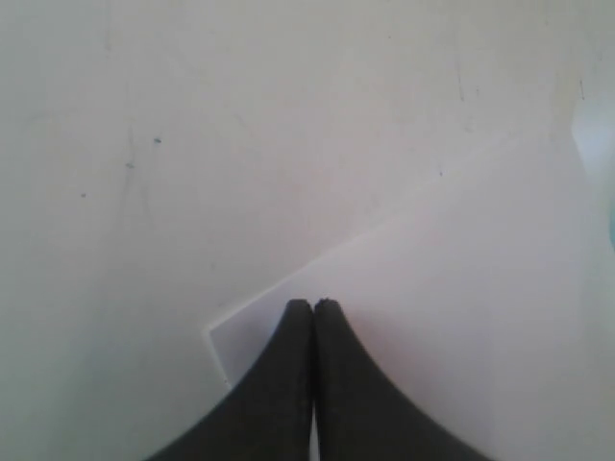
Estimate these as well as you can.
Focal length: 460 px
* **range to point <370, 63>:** 14cm.
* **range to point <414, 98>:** 15cm.
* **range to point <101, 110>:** 9cm.
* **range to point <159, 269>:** 10cm.
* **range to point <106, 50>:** 9cm.
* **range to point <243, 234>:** 11cm.
